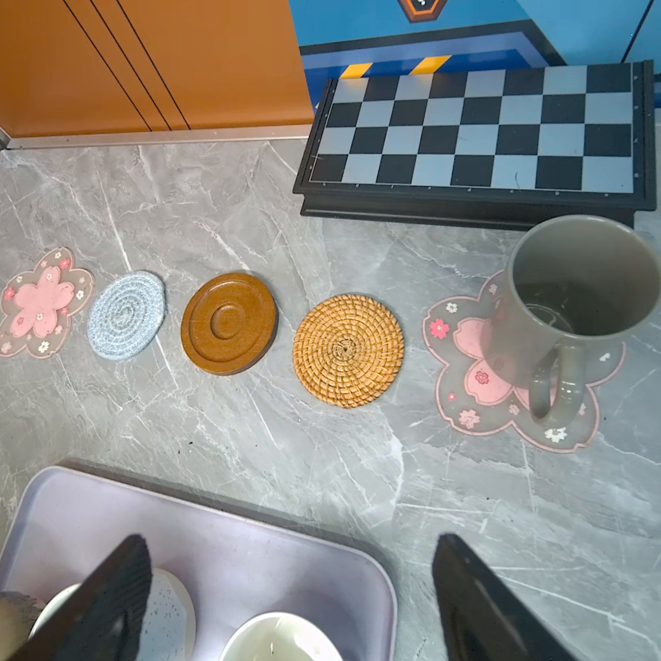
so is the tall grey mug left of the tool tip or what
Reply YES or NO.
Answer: NO
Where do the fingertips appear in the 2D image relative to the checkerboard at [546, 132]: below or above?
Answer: below
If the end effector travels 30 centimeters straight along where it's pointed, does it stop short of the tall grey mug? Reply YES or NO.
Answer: NO
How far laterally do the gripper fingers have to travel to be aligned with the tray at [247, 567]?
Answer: left: 3.3 centimeters
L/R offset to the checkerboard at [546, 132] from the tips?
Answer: right: 24.4 centimeters
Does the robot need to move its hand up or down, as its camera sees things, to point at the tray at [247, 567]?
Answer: down
